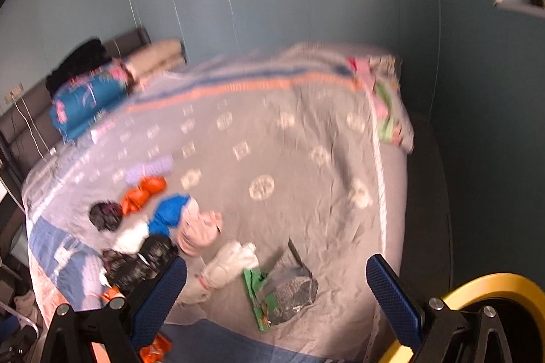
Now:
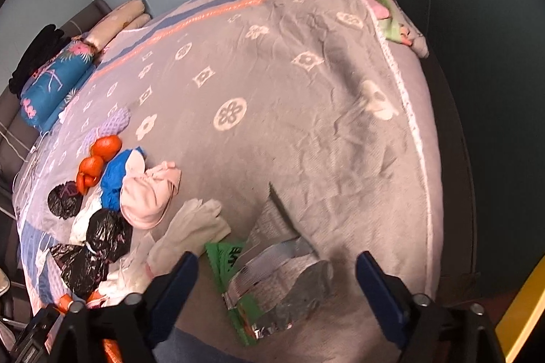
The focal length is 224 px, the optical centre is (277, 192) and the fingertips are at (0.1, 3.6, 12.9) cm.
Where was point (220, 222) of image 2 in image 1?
[254, 256]
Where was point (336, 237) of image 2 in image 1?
[322, 272]
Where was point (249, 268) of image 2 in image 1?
[273, 280]
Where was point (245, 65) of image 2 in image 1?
[275, 149]
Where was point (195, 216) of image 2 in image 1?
[240, 251]
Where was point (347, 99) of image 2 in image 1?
[341, 191]
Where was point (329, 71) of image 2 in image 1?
[333, 166]
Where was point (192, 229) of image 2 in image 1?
[238, 258]
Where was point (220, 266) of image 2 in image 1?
[252, 281]
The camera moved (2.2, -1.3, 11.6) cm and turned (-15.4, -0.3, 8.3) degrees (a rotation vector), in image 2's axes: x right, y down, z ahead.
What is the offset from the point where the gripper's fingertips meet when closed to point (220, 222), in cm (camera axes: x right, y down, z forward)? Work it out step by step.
In image 1: (254, 256)
Lens distortion: small
Corrected for the turn = (254, 256) rotated by (15.4, 0.3, -8.3) degrees = (261, 197)
Parallax in x = 261 − 220 = 41 px
Pixels from centre = 261 − 277 = -16 px
Depth = (focal length × move right − pixels from centre × move ahead) / parallax = (224 × 2.2 − (-16) × 11.6) / 41 = (492.8 − (-185.6)) / 41 = 678.4 / 41 = 16.5 cm
Right of the camera = (x − centre x) × depth / focal length = (220 − 277) × 16.5 / 224 = -4.2 cm
Down from the camera = (y − centre y) × depth / focal length = (222 − 192) × 16.5 / 224 = 2.2 cm
Offset = (right, down, depth) − fingertips = (-4.2, 2.2, 16.5) − (0.1, 3.6, 12.9) = (-4.3, -1.4, 3.6) cm
Would closing now pinch that exact spot? no
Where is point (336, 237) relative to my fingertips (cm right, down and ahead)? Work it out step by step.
In image 1: (322, 272)
Lens distortion: too large to triangulate
Depth by eye ≈ 14.3 cm
Right of the camera ≈ 3.9 cm
Down from the camera ≈ 3.0 cm
Offset = (right, down, depth) − fingertips = (3.9, 3.0, 14.3) − (0.1, 3.6, 12.9) = (3.8, -0.6, 1.4) cm
Would closing now pinch that exact spot? maybe
